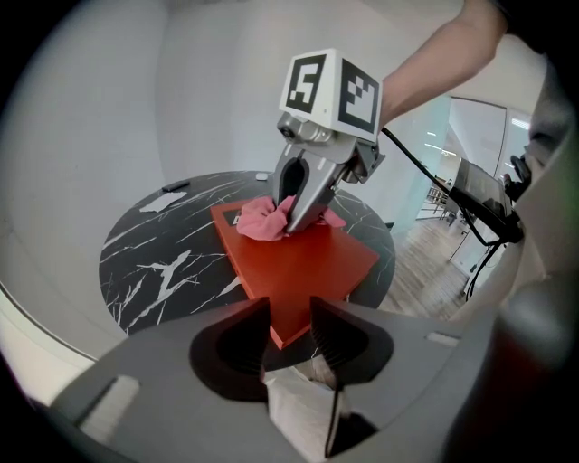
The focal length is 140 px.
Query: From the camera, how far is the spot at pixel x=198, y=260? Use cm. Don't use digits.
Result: seventeen centimetres
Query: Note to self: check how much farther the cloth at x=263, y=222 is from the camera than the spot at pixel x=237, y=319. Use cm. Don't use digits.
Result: eight centimetres
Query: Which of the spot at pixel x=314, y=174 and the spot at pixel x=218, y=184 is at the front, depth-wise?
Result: the spot at pixel x=314, y=174
